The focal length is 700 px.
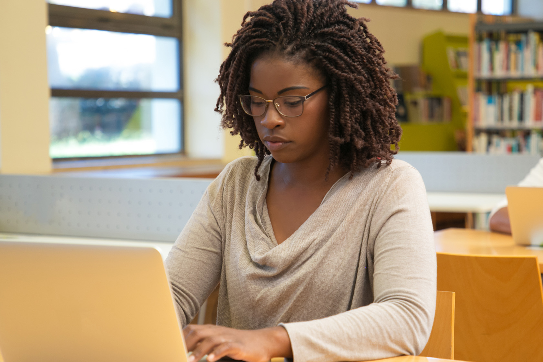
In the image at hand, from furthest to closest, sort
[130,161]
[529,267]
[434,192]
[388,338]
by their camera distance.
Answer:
1. [130,161]
2. [434,192]
3. [529,267]
4. [388,338]

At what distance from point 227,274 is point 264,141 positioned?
0.83 ft

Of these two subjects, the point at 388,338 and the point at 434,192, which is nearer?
the point at 388,338

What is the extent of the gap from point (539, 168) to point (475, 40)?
295cm

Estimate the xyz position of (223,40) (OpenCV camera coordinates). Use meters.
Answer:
(-0.34, -1.00, 5.02)

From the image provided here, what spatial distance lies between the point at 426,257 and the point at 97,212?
1.88 meters

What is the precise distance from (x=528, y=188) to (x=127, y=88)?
3623 millimetres

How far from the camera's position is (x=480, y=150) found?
555 cm

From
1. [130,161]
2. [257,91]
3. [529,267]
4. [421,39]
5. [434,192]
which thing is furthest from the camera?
[421,39]

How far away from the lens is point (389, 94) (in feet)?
4.26

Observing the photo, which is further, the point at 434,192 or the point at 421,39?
the point at 421,39

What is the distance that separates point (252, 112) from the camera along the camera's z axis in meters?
1.27

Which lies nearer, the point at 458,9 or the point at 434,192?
the point at 434,192

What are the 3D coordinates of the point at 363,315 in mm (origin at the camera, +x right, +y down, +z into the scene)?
(137, 199, 1040)

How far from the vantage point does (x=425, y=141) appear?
8.25 m

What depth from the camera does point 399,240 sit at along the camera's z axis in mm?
1120

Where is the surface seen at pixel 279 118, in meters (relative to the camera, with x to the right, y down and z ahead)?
(0.01, -0.11, 1.21)

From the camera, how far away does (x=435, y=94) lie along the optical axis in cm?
869

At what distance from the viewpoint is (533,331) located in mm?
1510

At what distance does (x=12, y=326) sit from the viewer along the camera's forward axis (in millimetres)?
968

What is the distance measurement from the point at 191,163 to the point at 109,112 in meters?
0.69

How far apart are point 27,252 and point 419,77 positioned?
26.0ft

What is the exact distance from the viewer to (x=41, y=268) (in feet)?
2.98
